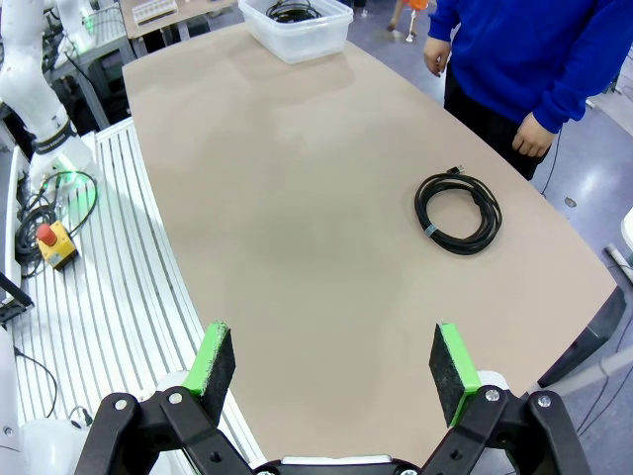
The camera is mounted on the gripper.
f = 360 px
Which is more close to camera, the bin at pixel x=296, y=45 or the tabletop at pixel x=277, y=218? the tabletop
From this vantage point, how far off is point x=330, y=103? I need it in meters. 0.701 m
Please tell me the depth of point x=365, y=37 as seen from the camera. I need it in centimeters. 277.0 cm
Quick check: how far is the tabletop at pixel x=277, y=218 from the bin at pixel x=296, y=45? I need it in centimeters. 47.4 cm
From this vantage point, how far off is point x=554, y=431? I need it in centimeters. 7.0 cm
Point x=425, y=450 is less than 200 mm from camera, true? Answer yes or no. no
